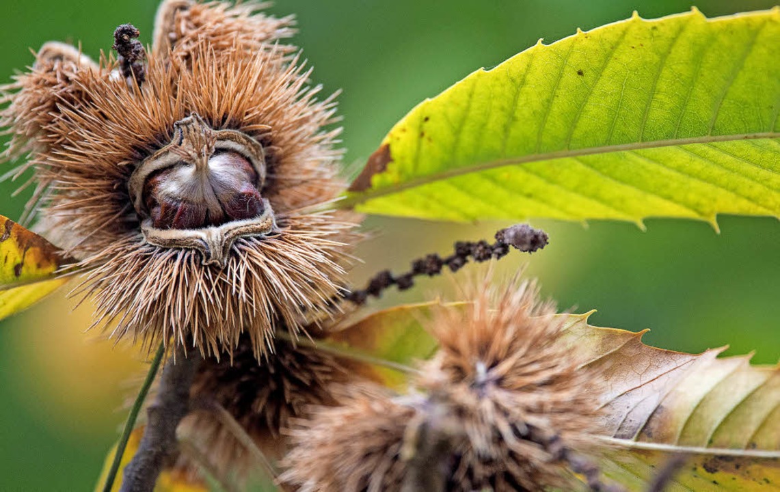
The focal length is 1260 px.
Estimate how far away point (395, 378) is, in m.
0.268
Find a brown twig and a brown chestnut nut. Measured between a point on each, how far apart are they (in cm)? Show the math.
Brown twig: at (454, 260), depth ~ 26.3 cm
Brown chestnut nut: at (203, 193), depth ~ 25.3 cm
Offset across the image ~ 5.3 cm
Depth offset = 26.3 - 25.3 = 1.0 cm
Total distance = sqrt(offset across the image**2 + depth offset**2) = sqrt(5.3**2 + 1.0**2) = 5.4 cm
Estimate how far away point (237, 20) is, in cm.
27.7
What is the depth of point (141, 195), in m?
0.259
